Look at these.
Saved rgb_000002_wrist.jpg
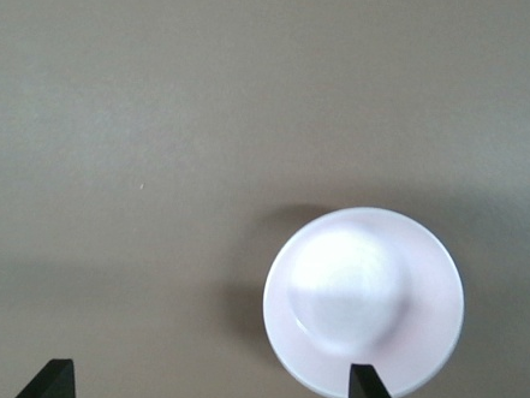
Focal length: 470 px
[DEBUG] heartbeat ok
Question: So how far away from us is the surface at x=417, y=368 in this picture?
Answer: 296 mm

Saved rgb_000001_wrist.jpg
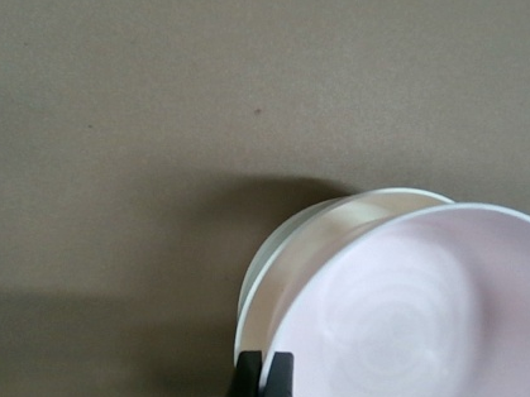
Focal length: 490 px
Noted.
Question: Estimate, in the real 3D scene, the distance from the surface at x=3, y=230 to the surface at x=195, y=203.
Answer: 70 mm

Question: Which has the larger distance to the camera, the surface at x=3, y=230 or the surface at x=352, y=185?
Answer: the surface at x=352, y=185

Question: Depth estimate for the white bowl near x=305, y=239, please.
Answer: 174 mm

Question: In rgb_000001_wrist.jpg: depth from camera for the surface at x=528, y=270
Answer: 158 mm

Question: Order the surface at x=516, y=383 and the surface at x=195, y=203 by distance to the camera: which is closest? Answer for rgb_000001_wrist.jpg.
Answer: the surface at x=516, y=383

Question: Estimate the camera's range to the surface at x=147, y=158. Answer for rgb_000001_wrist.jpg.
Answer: 193 mm

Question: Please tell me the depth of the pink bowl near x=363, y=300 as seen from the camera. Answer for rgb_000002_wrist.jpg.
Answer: 318 mm

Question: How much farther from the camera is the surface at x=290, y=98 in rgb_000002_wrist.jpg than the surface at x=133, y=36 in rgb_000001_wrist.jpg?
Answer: 135 mm

